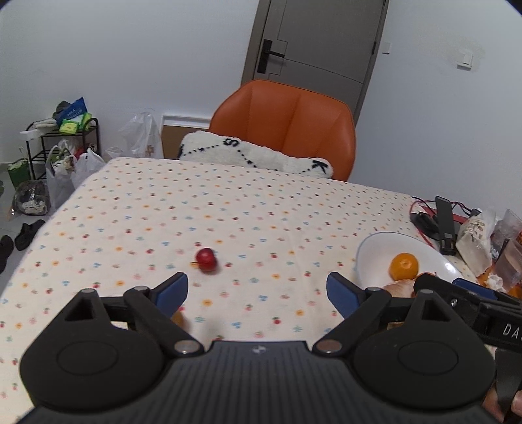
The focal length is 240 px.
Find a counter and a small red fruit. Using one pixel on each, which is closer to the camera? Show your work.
Counter: at (261, 209), depth ~ 35.7 cm
Small red fruit: at (206, 259), depth ~ 23.2 cm
Depths: 23.2 < 35.7
Closer: small red fruit
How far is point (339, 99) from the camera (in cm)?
151.6
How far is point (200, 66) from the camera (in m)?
1.300
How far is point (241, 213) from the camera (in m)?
0.338
